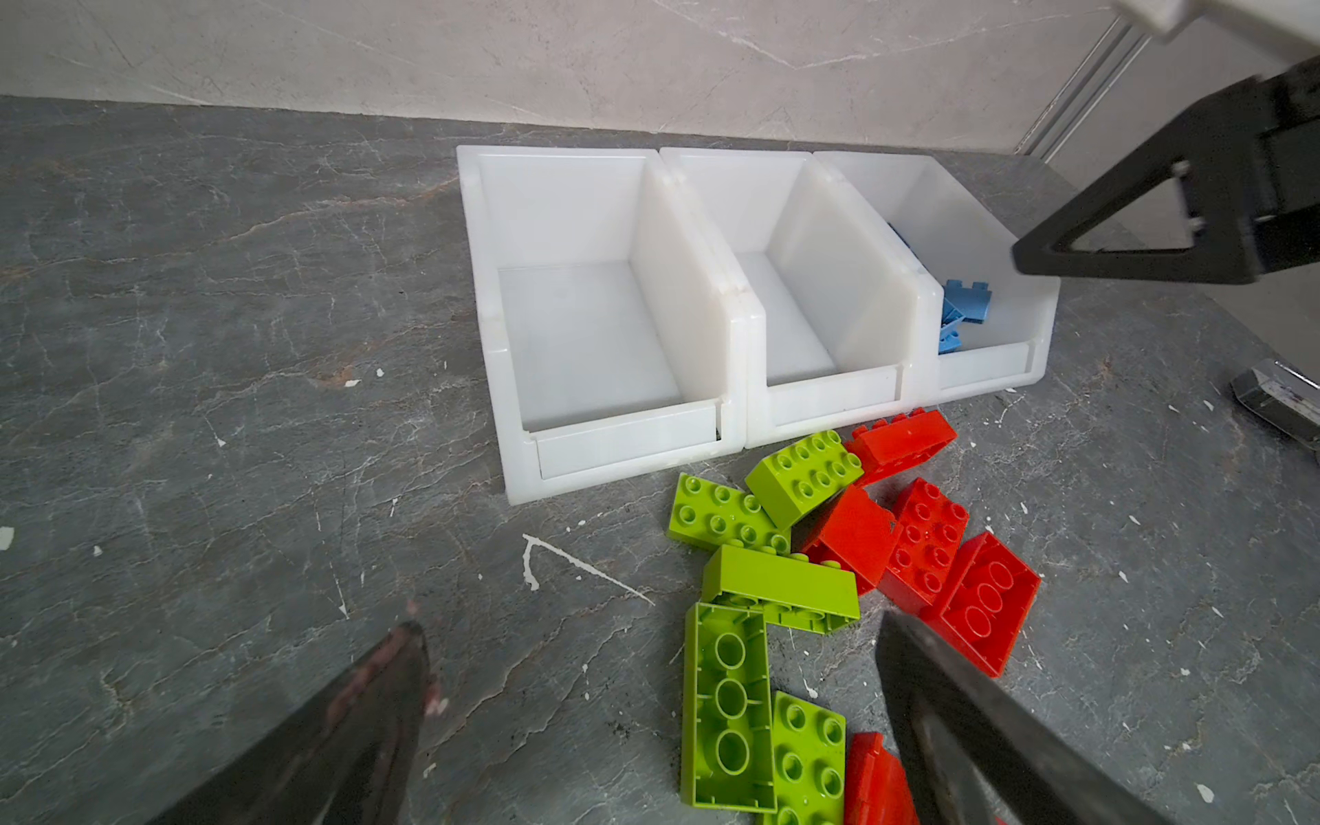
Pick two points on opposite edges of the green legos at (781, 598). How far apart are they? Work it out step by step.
Actual size: about 3.2 cm
Endpoints: (776, 623), (790, 557)
Size in pixels = sqrt((790 - 776)^2 + (623 - 557)^2) = 67 px
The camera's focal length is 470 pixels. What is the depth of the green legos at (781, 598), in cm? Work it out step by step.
Depth = focal length * actual size / size in pixels = 470 * 3.2 / 67 = 22.4 cm
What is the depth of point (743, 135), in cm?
54.9
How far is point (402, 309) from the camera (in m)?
0.291
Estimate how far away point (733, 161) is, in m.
0.328
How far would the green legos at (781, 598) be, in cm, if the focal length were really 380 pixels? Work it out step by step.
Depth = focal length * actual size / size in pixels = 380 * 3.2 / 67 = 18.1 cm
